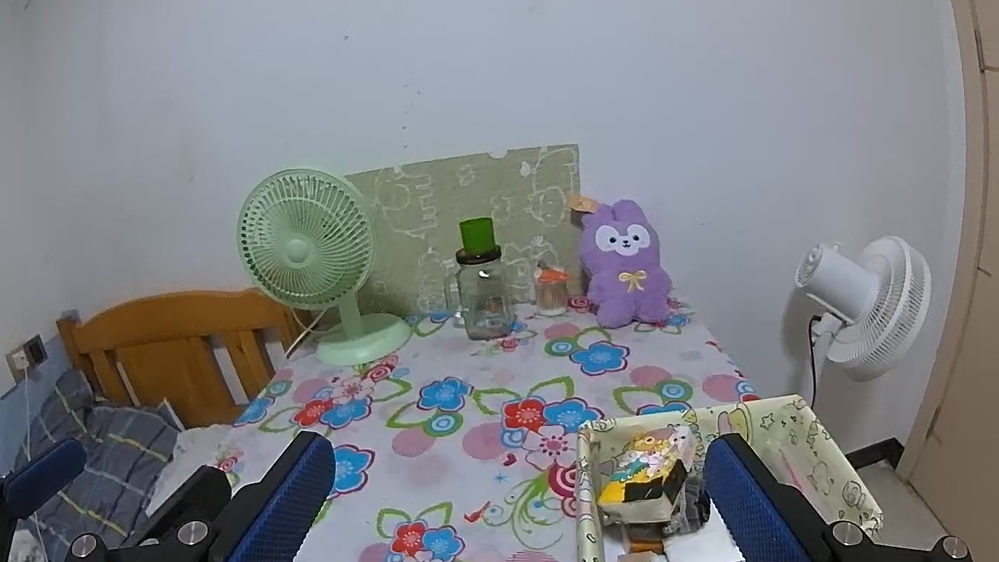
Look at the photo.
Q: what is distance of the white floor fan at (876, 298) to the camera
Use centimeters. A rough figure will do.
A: 62 centimeters
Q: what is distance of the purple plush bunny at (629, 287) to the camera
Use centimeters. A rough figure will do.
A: 68 centimeters
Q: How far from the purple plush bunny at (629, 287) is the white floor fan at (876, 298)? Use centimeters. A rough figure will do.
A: 48 centimeters
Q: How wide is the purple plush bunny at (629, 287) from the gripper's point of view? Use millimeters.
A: 120 millimeters
